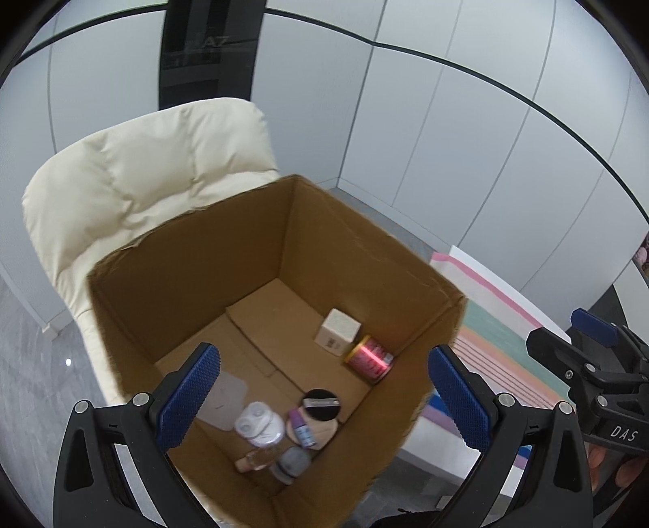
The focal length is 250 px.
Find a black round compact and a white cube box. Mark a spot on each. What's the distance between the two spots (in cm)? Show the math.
Black round compact: pixel (321, 404), depth ≈ 30.9 cm
White cube box: pixel (339, 331), depth ≈ 36.6 cm
Offset across the image ≈ 9.7 cm
Depth offset = 36.6 - 30.9 = 5.7 cm
Straight-line distance = sqrt(offset across the image^2 + depth offset^2) = sqrt(9.7^2 + 5.7^2) = 11.3 cm
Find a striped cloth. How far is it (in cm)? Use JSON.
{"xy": [499, 325], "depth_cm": 45.4}
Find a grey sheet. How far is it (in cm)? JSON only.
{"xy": [225, 400], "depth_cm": 28.3}
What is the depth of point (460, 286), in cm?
51.3
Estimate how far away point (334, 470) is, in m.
0.179
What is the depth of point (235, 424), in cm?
26.4
